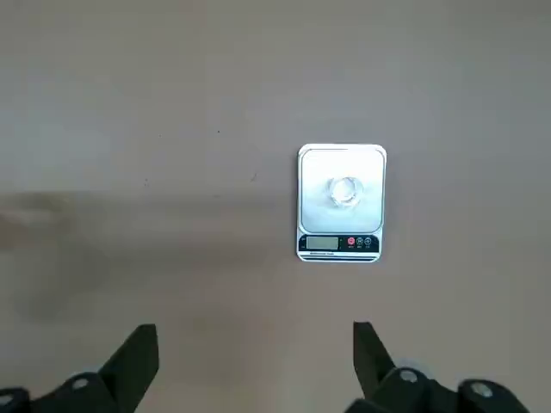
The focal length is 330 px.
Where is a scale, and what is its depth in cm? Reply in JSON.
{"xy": [341, 176], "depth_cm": 54.8}
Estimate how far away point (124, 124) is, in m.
0.580
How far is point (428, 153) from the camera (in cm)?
56.8
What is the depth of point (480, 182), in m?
0.572
